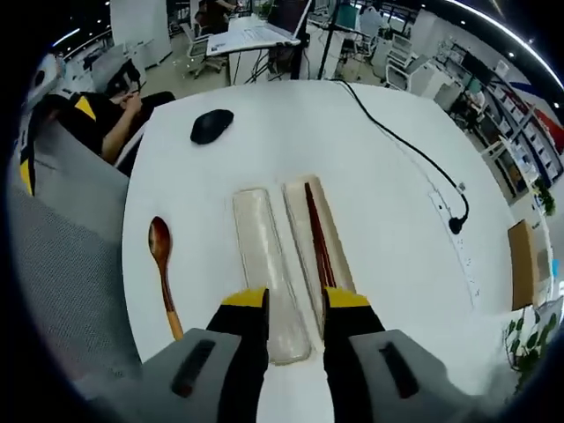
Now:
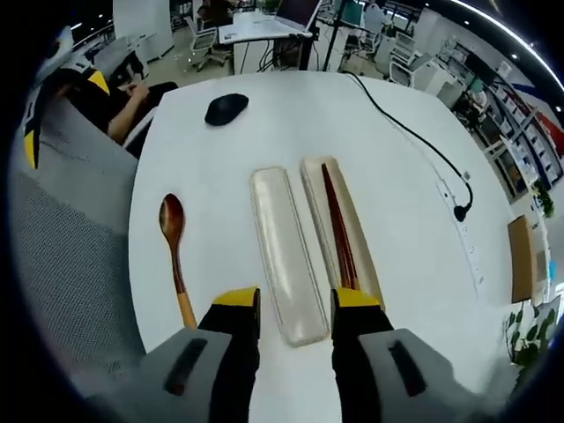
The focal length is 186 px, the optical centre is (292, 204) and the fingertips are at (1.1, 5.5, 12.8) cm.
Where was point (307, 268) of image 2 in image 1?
[289, 293]
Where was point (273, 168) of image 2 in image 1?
[255, 190]
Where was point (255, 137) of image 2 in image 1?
[238, 155]
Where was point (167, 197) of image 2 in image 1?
[154, 221]
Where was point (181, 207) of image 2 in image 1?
[167, 230]
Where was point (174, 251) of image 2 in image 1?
[162, 272]
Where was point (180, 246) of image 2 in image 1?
[168, 268]
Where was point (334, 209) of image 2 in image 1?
[316, 232]
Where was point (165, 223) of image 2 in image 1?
[153, 245]
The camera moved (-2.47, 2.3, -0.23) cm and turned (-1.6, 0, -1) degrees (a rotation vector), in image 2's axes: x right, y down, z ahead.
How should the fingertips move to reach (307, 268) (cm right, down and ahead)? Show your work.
Same point in image 1: (289, 293)
Lens distortion: too large to triangulate
Depth ≈ 21.3 cm
Right of the camera ≈ 1.8 cm
Down from the camera ≈ 7.6 cm
From the fingertips = (right, down, depth) - fingertips = (1.8, 7.6, 21.3) - (1.1, 5.5, 12.8) = (0.7, 2.1, 8.5) cm
Between the fingers? no
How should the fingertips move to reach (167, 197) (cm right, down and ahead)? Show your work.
Same point in image 1: (154, 221)
Lens distortion: too large to triangulate
Depth ≈ 21.3 cm
Right of the camera ≈ -17.0 cm
Down from the camera ≈ -0.9 cm
From the fingertips = (right, down, depth) - fingertips = (-17.0, -0.9, 21.3) - (1.1, 5.5, 12.8) = (-18.1, -6.4, 8.5) cm
Between the fingers? no
